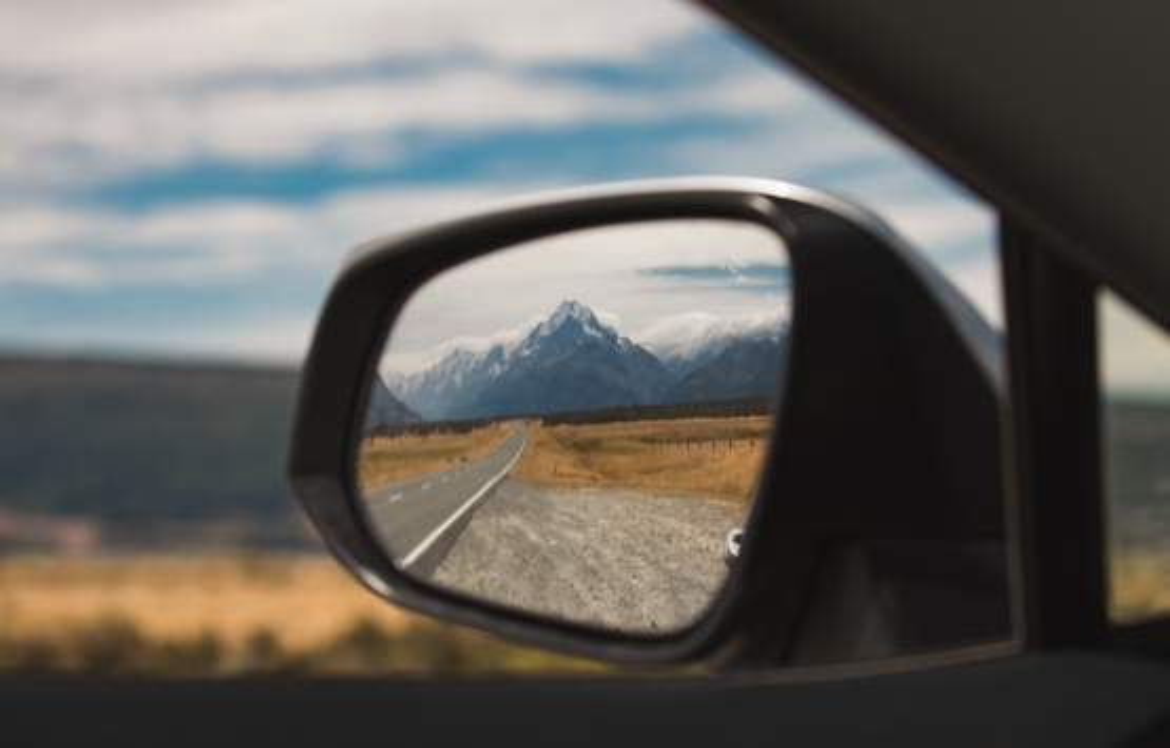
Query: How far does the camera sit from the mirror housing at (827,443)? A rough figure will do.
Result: Around 0.59 m.
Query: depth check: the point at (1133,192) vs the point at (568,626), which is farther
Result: The point at (568,626).
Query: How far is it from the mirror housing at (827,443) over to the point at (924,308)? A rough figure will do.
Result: Around 0.06 m.
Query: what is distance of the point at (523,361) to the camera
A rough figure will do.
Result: Around 0.62 m.
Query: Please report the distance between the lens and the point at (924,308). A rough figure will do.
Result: Around 0.59 m.
